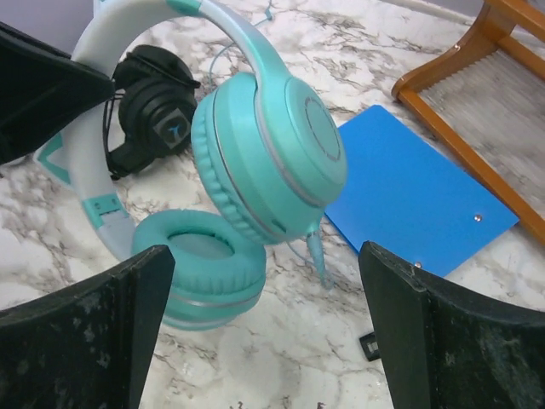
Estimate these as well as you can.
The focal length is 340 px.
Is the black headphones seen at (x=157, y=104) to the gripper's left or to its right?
The black headphones seen at (x=157, y=104) is positioned to the gripper's left.
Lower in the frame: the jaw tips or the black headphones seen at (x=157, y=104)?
The jaw tips are lower in the frame.
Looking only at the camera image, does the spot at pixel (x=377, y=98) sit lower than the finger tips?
No.
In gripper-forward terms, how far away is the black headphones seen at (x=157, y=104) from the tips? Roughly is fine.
Along the tool axis, the black headphones seen at (x=157, y=104) sits beyond the tool tip by 27 cm.
